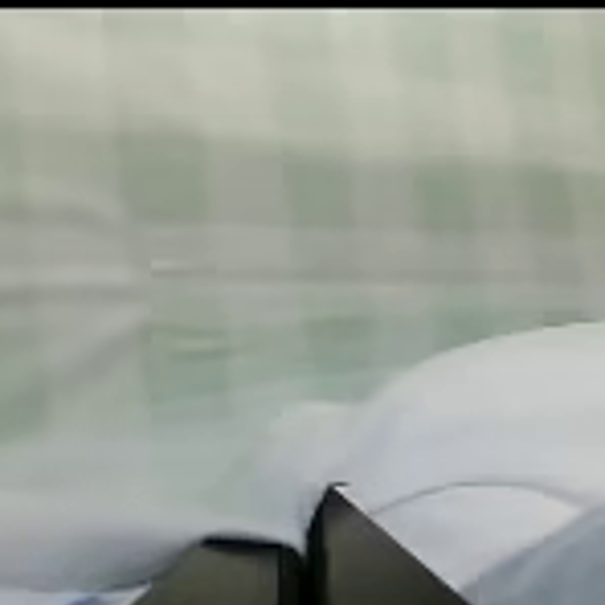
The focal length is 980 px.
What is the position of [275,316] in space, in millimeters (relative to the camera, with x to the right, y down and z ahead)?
(-11, 6, 420)

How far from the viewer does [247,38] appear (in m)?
0.440

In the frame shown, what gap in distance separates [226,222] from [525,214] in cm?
18.5

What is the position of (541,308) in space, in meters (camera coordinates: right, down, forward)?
(0.126, 0.003, 0.516)

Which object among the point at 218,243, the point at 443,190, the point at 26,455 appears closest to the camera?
the point at 26,455

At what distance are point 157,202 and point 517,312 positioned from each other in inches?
8.04

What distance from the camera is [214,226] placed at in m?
0.411

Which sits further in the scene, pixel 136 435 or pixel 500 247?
pixel 500 247

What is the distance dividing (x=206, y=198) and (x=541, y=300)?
20.0cm

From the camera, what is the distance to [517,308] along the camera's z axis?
1.657 ft

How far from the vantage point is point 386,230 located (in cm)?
46.5

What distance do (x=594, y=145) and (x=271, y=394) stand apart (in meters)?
0.273

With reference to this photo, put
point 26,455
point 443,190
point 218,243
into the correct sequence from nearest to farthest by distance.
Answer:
point 26,455 → point 218,243 → point 443,190

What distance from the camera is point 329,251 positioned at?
0.443m

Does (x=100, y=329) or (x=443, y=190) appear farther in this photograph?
(x=443, y=190)

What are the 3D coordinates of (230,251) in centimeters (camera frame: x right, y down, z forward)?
(-3.0, -2.1, 41.3)

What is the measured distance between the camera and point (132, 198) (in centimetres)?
39.2

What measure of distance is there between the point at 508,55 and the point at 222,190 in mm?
209

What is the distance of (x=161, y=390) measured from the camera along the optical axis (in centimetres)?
38.1

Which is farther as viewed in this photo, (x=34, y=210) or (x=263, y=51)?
(x=263, y=51)

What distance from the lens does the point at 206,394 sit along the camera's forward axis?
0.392m

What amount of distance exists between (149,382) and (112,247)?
0.178 ft

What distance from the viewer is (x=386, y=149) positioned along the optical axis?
1.564ft
